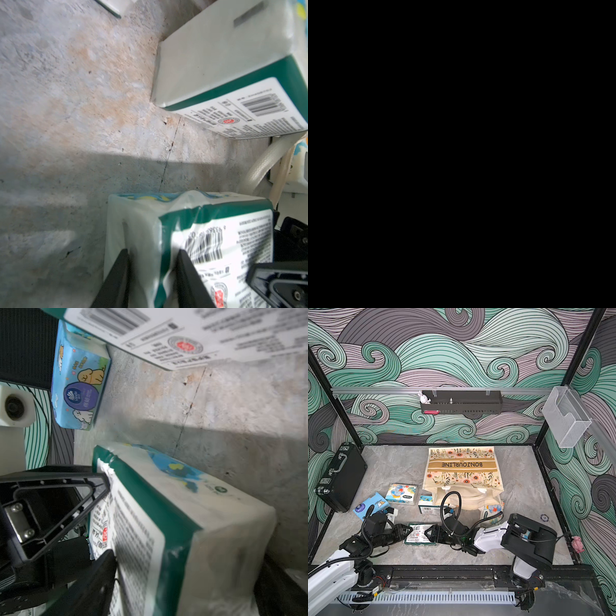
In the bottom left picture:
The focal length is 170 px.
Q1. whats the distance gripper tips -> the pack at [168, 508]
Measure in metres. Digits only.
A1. 0.039

